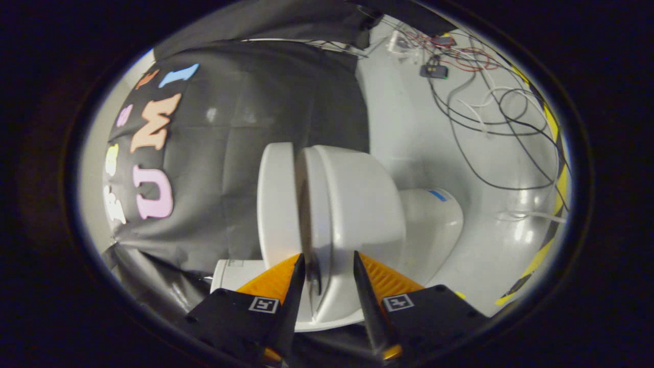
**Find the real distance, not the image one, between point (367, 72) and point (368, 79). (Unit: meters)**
Approximately 0.08 meters

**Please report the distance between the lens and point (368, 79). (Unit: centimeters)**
Approximately 76 centimeters

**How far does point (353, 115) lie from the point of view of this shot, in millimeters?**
Approximately 740 millimeters

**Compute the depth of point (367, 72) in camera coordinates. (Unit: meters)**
Approximately 0.76 meters

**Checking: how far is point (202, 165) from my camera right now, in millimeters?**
Approximately 550 millimeters

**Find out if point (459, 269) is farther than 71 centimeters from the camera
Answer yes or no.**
No

